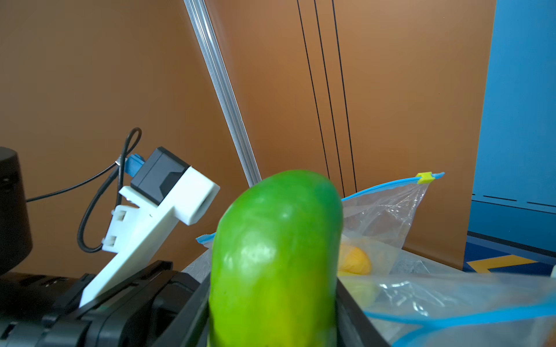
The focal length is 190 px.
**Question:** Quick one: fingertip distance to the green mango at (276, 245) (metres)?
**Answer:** 0.042 m

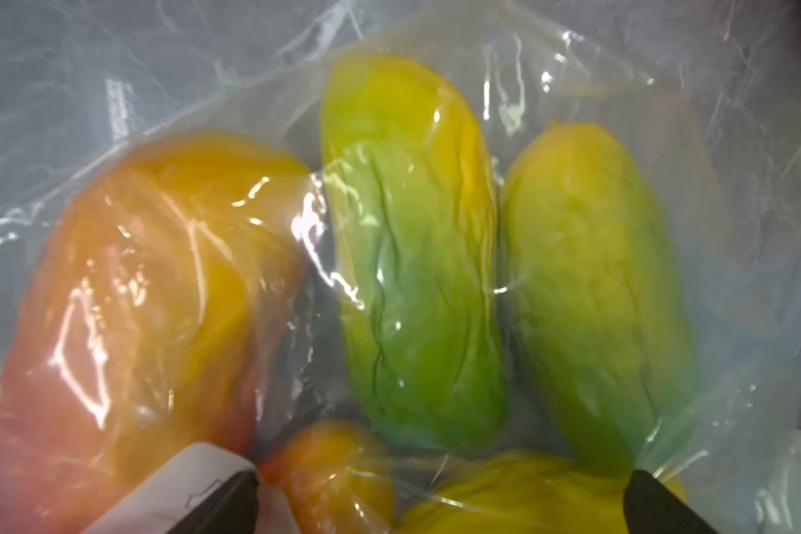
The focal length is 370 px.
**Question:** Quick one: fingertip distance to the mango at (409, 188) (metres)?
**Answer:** 0.076 m

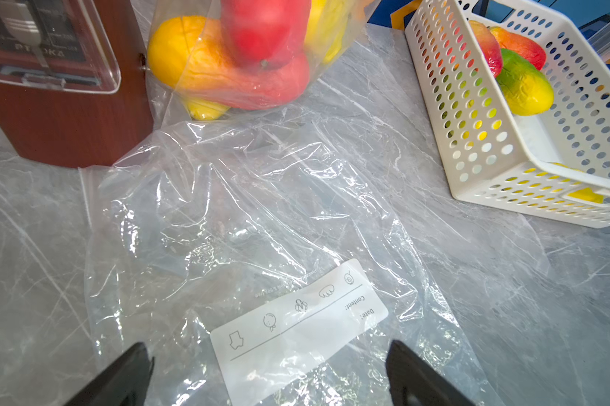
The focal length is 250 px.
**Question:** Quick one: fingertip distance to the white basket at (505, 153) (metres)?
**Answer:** 0.283 m

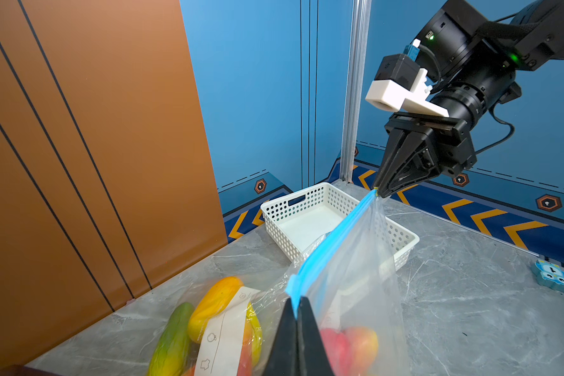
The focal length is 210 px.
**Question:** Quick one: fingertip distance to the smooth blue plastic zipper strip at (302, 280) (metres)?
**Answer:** 0.016 m

